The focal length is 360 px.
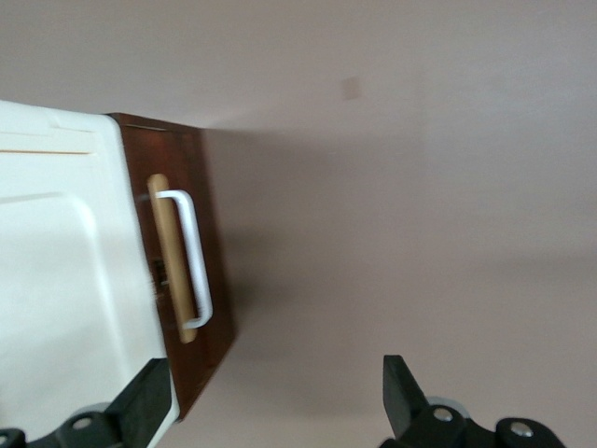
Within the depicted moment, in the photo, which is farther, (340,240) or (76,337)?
(340,240)

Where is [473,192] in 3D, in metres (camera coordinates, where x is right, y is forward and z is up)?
(0.245, 0.513, 0.052)

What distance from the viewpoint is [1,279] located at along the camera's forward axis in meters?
0.241

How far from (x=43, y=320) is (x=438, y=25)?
1.783 feet

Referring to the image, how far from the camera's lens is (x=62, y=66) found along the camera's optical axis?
55.9 centimetres

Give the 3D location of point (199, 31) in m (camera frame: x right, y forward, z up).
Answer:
(-0.147, 0.519, 0.285)

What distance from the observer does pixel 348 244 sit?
1.819 ft

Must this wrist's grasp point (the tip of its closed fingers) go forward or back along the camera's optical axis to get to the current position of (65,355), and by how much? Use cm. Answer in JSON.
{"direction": "forward", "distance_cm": 11.6}

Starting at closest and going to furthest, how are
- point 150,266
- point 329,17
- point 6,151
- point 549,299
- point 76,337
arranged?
point 6,151, point 76,337, point 150,266, point 329,17, point 549,299

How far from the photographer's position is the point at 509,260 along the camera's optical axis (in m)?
0.526

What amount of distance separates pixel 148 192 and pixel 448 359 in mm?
503

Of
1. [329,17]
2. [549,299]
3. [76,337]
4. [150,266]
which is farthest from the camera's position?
[549,299]

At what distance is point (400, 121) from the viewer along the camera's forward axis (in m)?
0.507

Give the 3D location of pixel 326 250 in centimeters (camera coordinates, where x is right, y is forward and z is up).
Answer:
(3.8, 56.2, -3.3)

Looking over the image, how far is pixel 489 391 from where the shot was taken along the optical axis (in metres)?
0.573

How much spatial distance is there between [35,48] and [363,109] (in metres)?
0.513

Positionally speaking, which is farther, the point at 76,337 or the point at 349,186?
the point at 349,186

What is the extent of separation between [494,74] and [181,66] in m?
0.440

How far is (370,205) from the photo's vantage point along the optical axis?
53.8 cm

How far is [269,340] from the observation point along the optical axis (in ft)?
1.997

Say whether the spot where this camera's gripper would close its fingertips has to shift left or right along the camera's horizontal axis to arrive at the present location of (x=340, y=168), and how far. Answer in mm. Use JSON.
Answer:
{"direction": "right", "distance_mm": 71}

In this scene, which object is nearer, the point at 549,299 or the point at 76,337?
the point at 76,337

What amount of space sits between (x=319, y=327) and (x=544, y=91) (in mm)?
463

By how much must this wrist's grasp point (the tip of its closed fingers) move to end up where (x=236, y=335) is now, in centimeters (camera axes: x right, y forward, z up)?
(-9.8, 44.9, -12.8)

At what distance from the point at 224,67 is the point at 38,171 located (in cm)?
33.0

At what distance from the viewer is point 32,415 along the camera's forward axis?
0.253 meters

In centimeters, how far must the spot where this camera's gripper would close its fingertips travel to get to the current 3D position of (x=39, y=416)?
21.4
